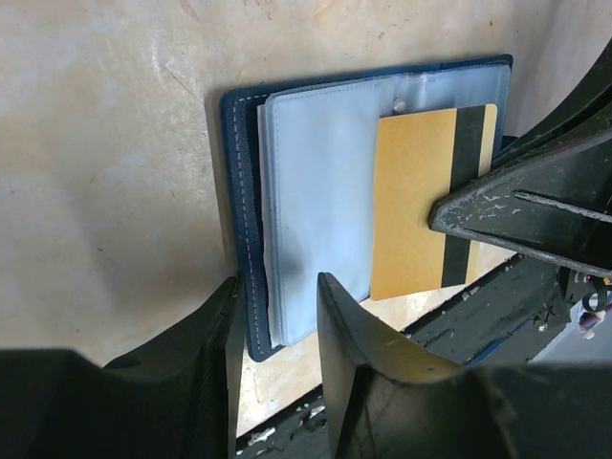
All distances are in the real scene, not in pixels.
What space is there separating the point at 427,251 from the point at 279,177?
88 millimetres

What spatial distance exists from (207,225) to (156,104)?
0.042 metres

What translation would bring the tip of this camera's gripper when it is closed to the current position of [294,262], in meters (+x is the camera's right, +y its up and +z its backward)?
(0.005, 0.007, -0.004)

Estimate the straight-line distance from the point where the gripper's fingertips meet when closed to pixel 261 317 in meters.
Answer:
0.018

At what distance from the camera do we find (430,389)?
0.140 ft

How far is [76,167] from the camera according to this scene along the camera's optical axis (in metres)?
0.107

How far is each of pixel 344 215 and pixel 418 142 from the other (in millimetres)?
42

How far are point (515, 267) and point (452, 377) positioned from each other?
0.288 m

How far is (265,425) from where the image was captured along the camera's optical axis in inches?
7.38

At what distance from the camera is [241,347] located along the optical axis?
0.419 feet

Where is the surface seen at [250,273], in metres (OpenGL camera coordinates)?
(-0.020, -0.016, -0.148)

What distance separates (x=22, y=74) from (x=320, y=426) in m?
0.197

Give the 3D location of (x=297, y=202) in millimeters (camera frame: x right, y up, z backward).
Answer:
(-3, 10, -145)

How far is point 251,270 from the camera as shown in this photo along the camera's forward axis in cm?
14.7

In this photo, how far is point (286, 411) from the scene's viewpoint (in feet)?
0.639

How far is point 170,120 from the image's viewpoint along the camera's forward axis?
0.119 meters

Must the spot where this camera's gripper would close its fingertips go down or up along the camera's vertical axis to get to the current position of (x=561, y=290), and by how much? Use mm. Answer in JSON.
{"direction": "down", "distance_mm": 30}

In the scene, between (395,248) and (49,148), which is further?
(395,248)

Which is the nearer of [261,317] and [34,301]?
[34,301]

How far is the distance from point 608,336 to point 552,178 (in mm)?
433

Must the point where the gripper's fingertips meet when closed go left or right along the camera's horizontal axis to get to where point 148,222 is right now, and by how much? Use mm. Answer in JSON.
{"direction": "left", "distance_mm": 39}

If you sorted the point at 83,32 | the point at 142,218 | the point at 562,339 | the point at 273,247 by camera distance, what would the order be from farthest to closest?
the point at 562,339 > the point at 273,247 > the point at 142,218 > the point at 83,32

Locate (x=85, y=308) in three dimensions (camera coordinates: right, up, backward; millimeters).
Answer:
(-67, -24, -120)

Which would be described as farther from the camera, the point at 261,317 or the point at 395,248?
the point at 395,248

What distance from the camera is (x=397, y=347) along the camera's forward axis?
0.272 feet

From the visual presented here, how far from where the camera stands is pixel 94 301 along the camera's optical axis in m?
0.121

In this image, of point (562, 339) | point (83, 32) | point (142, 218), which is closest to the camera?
point (83, 32)
